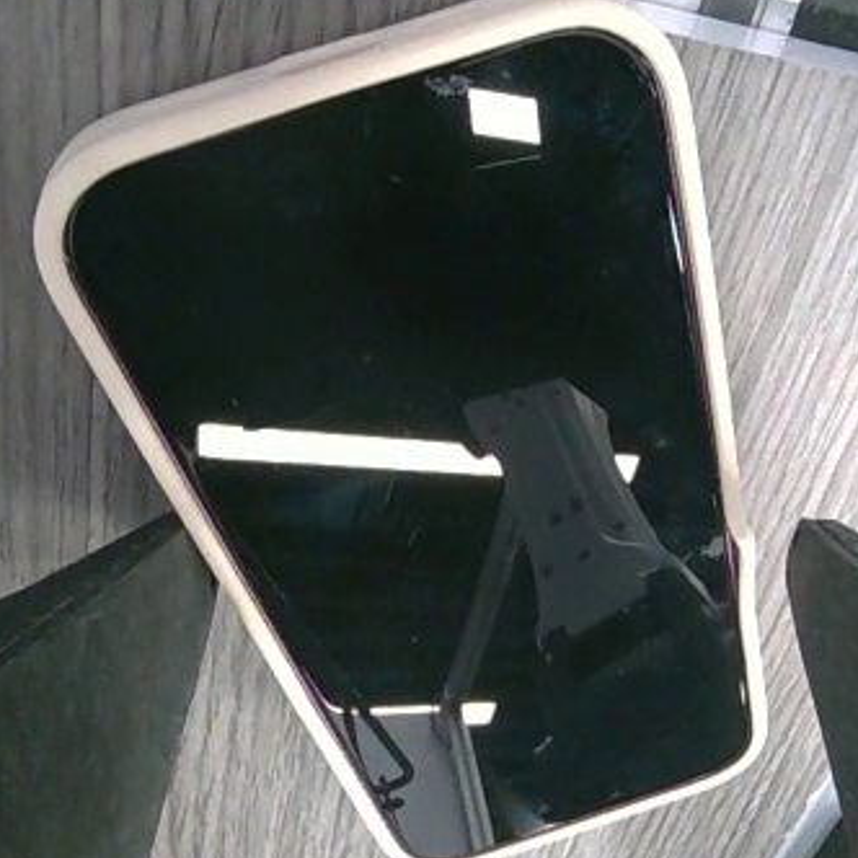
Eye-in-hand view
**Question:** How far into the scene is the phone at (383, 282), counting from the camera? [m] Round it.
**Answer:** approx. 0.12 m

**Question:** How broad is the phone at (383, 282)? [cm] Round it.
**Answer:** approx. 8 cm

